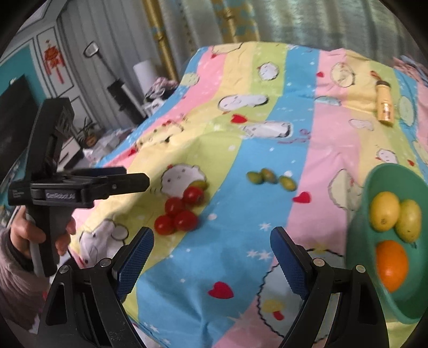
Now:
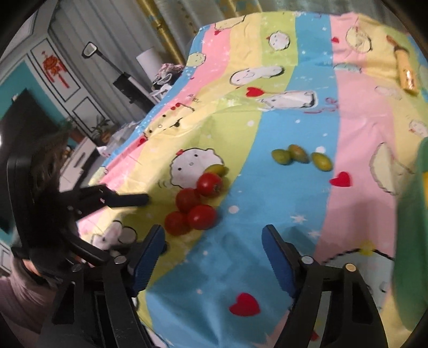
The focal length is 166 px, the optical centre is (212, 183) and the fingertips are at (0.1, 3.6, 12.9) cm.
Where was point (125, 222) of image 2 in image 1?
[118, 221]
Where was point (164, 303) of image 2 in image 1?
[152, 287]
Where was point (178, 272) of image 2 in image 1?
[165, 264]
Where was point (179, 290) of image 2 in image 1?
[166, 278]
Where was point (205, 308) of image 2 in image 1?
[188, 292]
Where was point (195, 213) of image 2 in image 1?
[181, 218]
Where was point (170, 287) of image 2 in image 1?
[158, 276]
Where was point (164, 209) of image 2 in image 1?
[154, 213]
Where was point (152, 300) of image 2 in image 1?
[142, 285]
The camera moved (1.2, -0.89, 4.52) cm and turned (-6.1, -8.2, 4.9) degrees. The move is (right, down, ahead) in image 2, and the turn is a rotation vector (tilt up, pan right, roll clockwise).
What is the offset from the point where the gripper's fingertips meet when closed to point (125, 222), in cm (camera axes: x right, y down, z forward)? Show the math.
Match in image 1: (118, 221)
Lens distortion: too large to triangulate
Depth: about 19.9 cm
Right of the camera: about -11.8 cm
Down from the camera: about 5.4 cm
Offset = (right, down, depth) - fingertips = (-11.8, 5.4, 19.9) - (0.1, 3.6, 12.9) = (-11.9, 1.8, 7.0) cm
Between the fingers? no
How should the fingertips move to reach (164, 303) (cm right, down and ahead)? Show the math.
Match in image 1: (152, 287)
Lens distortion: too large to triangulate
Depth: about 12.1 cm
Right of the camera: about -4.6 cm
Down from the camera: about 11.3 cm
Offset = (right, down, depth) - fingertips = (-4.6, 11.3, 12.1) - (0.1, 3.6, 12.9) = (-4.7, 7.7, -0.8) cm
Between the fingers? no
